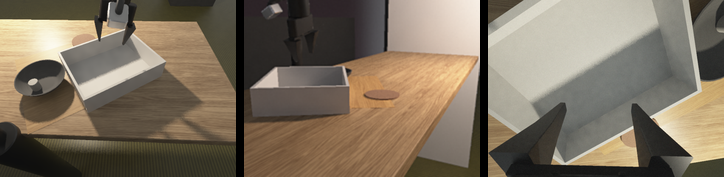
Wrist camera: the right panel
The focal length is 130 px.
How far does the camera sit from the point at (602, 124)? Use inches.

About 10.1 in

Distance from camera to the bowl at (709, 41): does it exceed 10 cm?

Yes

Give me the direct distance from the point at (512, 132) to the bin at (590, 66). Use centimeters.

About 20.4 cm

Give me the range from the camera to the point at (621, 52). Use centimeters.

About 22.1 cm

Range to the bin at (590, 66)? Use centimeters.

About 22.2 cm

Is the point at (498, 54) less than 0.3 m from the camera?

Yes

